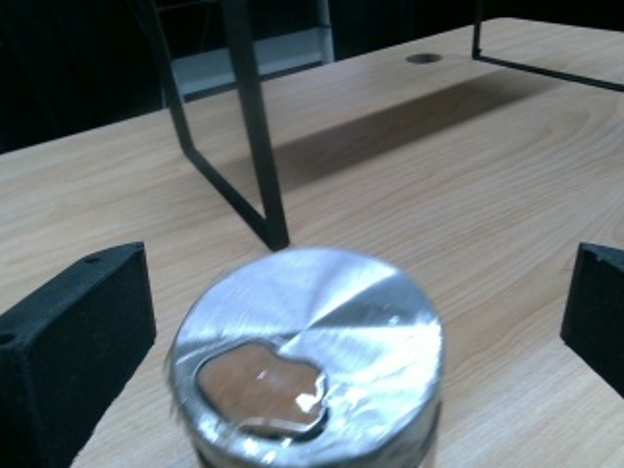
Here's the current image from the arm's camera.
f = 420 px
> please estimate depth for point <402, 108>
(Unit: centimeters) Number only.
37.4
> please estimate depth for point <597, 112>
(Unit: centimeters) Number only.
34.2
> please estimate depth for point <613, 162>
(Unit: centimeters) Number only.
27.9
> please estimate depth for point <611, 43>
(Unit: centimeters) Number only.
48.3
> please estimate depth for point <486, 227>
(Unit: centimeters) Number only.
23.6
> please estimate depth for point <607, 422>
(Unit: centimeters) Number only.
14.7
